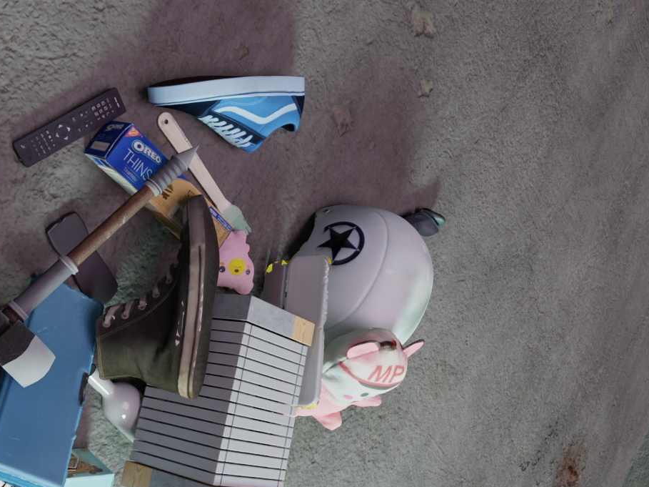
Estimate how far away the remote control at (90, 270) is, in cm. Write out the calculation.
Edges: (59, 218), (106, 303)
Actual size across the view ≈ 11.6 cm
Size in pixels = √((106 − 59)² + (303 − 218)²) = 97 px
Focal length ≈ 660 px
Depth = focal length × actual size / size in pixels = 660 × 11.6 / 97 = 78.9 cm
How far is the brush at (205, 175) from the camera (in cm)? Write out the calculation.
Edges: (160, 114), (247, 235)
Actual size across the view ≈ 19.7 cm
Size in pixels = √((247 − 160)² + (235 − 114)²) = 149 px
Depth = focal length × actual size / size in pixels = 660 × 19.7 / 149 = 87.3 cm
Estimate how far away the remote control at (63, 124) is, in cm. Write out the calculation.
Edges: (17, 157), (121, 99)
Actual size across the view ≈ 13.3 cm
Size in pixels = √((121 − 17)² + (157 − 99)²) = 119 px
Depth = focal length × actual size / size in pixels = 660 × 13.3 / 119 = 73.8 cm
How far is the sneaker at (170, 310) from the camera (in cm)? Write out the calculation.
Edges: (194, 196), (169, 392)
Actual size across the view ≈ 22.9 cm
Size in pixels = √((194 − 169)² + (392 − 196)²) = 198 px
Depth = focal length × actual size / size in pixels = 660 × 22.9 / 198 = 76.3 cm
